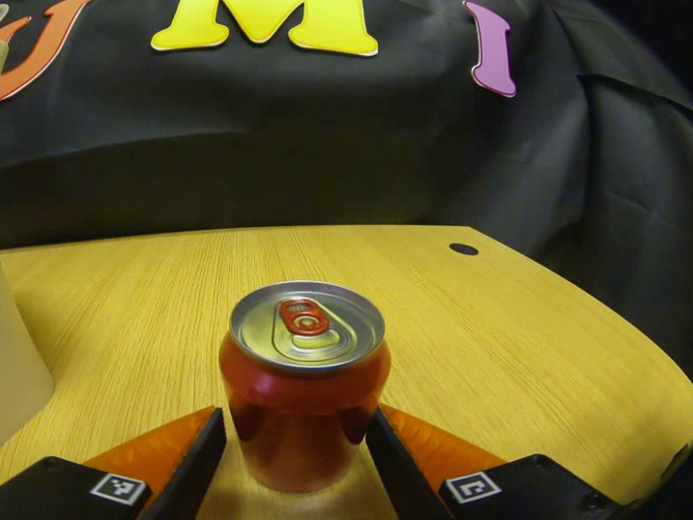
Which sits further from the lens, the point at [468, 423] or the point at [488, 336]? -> the point at [488, 336]
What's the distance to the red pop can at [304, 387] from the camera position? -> 8.2 centimeters
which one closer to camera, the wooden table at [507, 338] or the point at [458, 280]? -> the wooden table at [507, 338]
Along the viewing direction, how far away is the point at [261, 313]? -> 10.0 centimeters
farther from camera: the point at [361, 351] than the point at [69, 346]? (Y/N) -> N
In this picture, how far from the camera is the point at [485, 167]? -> 58.5 centimeters
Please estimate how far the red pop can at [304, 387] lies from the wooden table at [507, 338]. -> 25.3 centimeters
